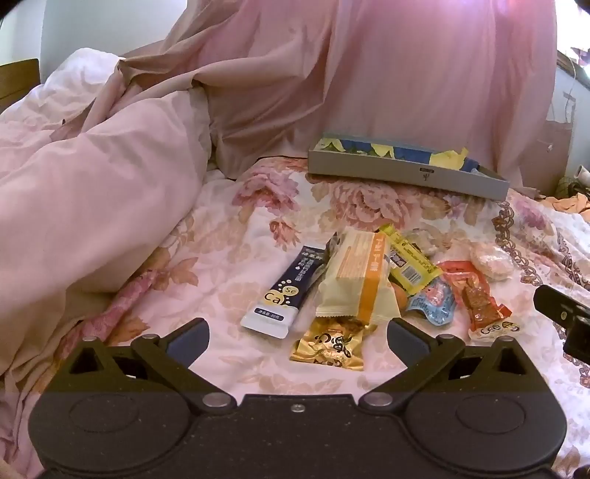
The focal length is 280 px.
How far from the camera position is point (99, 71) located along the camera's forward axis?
16.91 inches

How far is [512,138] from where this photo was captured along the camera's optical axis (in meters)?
0.575

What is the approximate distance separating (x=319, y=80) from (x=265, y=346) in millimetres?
524

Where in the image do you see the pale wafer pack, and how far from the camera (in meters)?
(354, 280), 0.240 meters

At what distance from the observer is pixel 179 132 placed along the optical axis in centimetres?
31.7

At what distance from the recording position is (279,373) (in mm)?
209

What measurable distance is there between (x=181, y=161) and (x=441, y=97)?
617 millimetres

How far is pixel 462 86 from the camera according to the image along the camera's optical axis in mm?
518

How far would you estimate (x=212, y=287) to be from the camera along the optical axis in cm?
29.1

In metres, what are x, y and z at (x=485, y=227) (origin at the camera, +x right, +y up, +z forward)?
(0.337, 0.049, 0.408)

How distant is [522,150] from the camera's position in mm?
587

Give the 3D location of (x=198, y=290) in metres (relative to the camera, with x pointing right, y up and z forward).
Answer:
(-0.106, -0.039, 0.282)

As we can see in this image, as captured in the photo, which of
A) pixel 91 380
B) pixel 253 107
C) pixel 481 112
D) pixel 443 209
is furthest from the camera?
pixel 481 112

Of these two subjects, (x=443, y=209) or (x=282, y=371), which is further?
(x=443, y=209)

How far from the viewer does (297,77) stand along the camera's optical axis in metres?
0.449

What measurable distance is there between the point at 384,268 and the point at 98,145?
31.1cm

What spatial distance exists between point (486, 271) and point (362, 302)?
22.0 centimetres

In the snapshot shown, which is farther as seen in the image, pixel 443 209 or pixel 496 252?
pixel 443 209
